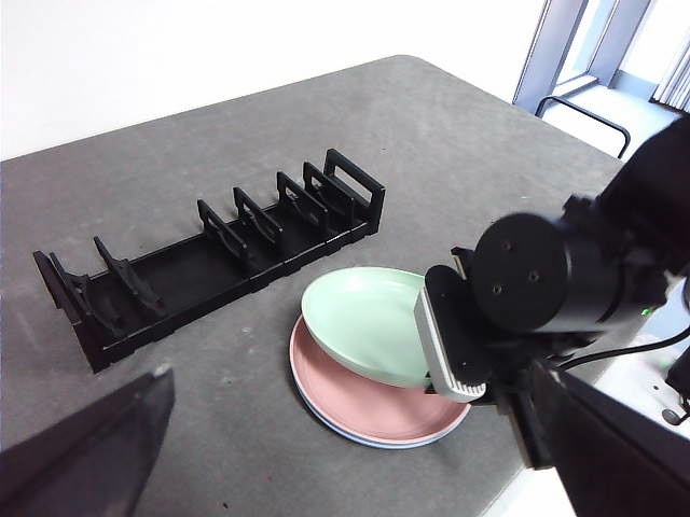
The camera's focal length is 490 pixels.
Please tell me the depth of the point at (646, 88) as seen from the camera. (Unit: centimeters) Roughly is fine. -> 322 centimetres
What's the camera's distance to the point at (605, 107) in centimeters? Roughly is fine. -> 309 centimetres
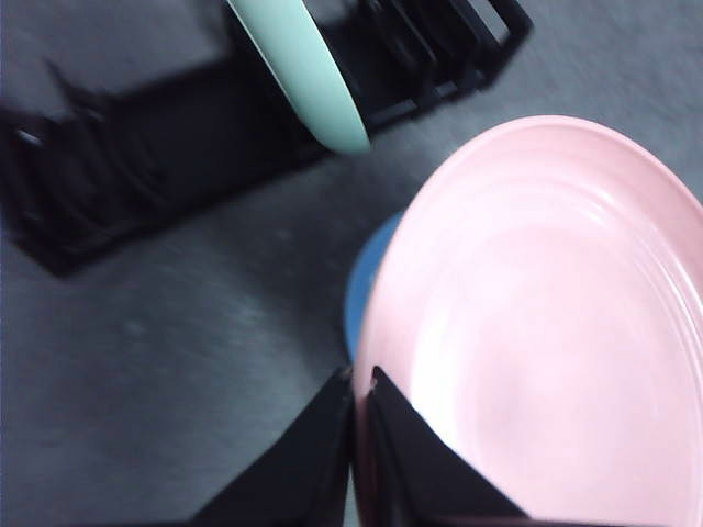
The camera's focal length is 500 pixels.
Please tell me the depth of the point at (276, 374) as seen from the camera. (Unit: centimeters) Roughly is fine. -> 36 centimetres
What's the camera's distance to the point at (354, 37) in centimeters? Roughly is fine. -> 46 centimetres
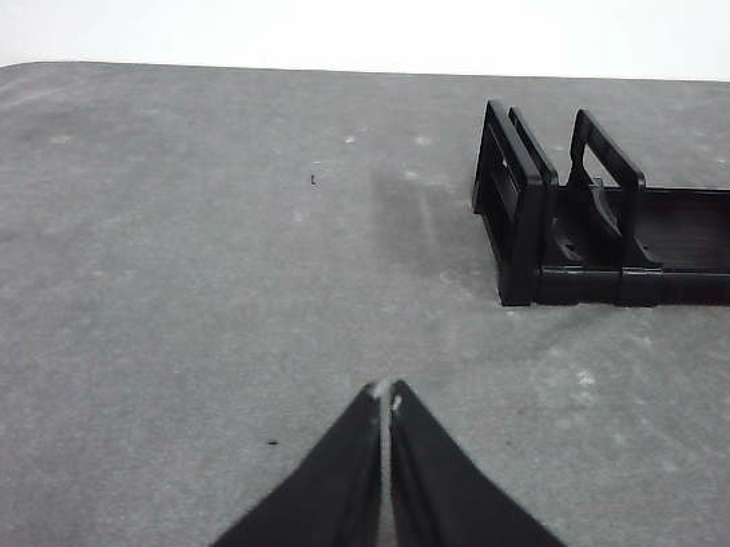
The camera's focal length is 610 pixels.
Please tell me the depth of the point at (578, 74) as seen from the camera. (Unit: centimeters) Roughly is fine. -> 71 centimetres
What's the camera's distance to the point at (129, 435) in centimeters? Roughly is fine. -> 26 centimetres
